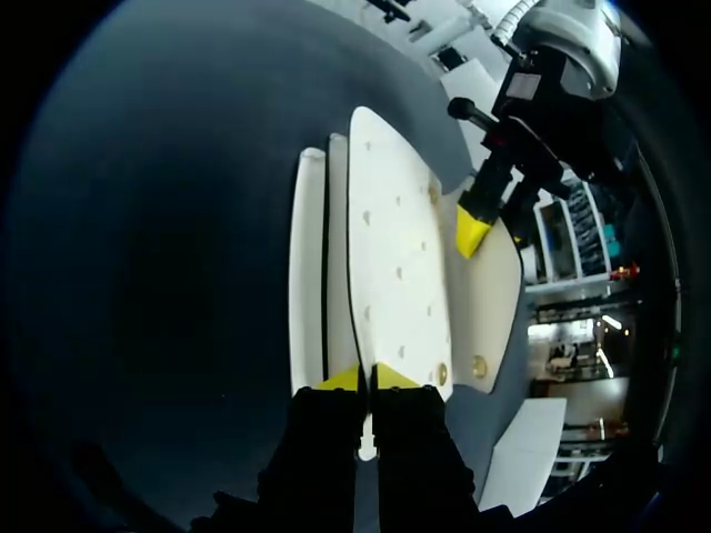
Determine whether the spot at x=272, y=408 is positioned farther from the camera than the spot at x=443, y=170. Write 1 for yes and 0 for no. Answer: 0
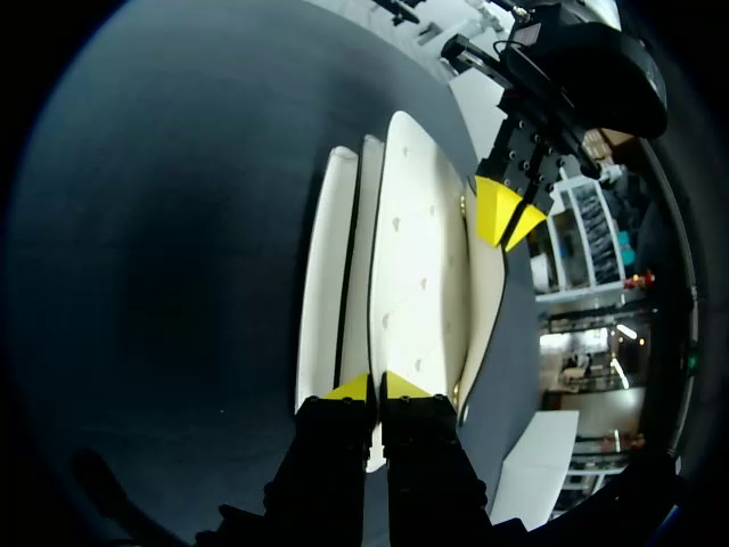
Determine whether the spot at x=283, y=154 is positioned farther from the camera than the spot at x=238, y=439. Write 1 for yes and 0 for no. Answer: 1
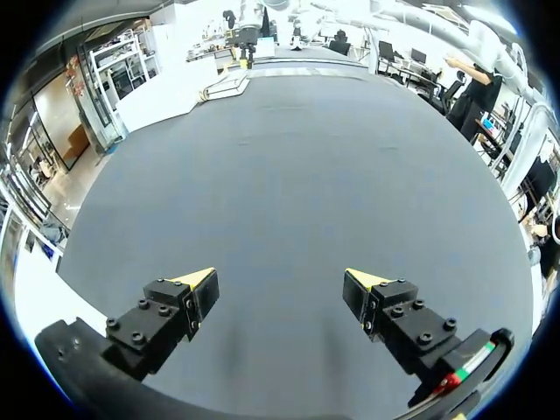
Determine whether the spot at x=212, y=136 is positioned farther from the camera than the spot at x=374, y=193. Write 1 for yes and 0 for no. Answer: 1
